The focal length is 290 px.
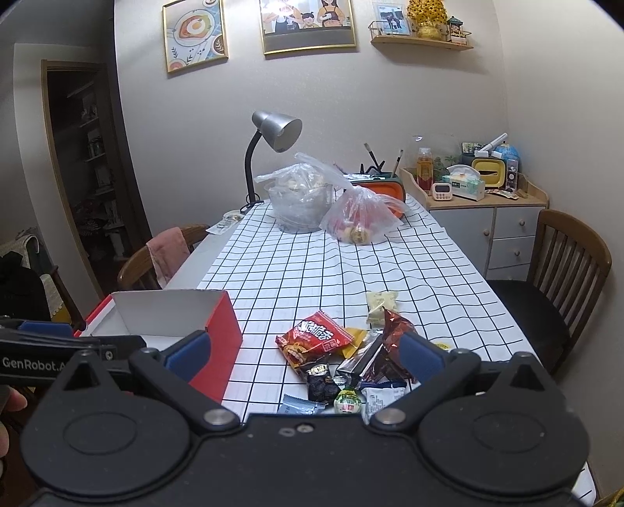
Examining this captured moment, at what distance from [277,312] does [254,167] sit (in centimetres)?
83.7

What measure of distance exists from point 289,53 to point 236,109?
332 mm

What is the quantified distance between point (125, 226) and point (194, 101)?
2.073m

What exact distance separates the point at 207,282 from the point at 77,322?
1.687 m

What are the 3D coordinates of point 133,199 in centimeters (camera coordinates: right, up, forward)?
(-172.3, 64.9, 247.1)

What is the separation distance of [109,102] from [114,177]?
0.776 metres

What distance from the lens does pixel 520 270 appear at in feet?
3.329

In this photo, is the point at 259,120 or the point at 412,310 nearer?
the point at 412,310

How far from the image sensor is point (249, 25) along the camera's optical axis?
89.7 centimetres

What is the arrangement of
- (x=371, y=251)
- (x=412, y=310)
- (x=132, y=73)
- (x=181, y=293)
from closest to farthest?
(x=181, y=293)
(x=412, y=310)
(x=371, y=251)
(x=132, y=73)

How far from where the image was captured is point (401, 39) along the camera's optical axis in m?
0.855

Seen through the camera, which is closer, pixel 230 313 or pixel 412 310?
pixel 230 313

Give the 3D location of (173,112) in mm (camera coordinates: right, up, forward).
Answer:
(-601, 689, 1082)

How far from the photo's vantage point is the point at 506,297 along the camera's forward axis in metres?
0.942

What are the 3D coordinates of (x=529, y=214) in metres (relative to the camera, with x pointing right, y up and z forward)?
(0.899, 0.204, 0.905)

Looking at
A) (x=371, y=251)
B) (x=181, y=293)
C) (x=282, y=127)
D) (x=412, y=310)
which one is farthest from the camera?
(x=282, y=127)

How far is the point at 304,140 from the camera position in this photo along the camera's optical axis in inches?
45.18

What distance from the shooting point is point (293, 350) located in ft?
1.412

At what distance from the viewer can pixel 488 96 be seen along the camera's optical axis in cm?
98.0

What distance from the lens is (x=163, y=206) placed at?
4.268 ft

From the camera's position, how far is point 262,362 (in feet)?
1.497

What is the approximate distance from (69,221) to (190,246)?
4.955ft

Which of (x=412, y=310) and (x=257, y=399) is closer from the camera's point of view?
(x=257, y=399)
